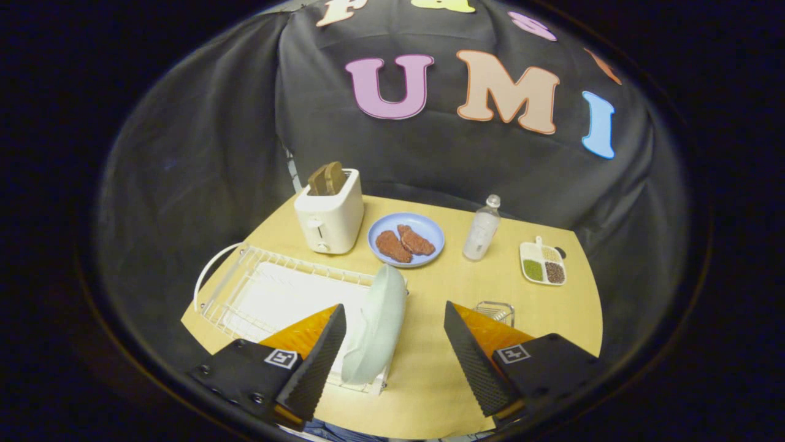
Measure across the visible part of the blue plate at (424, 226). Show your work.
True size ~ 20.5 cm
Opposite edges: (368, 240), (444, 240)
Apparent size = 444 - 368 = 76 px
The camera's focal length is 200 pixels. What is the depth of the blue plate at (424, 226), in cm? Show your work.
Depth = focal length * true size / apparent size = 200 * 20.5 / 76 = 53.9 cm
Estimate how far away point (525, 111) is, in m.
0.441
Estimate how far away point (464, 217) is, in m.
0.640
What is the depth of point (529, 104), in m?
0.415
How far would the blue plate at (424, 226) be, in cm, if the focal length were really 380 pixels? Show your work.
Depth = focal length * true size / apparent size = 380 * 20.5 / 76 = 102.5 cm
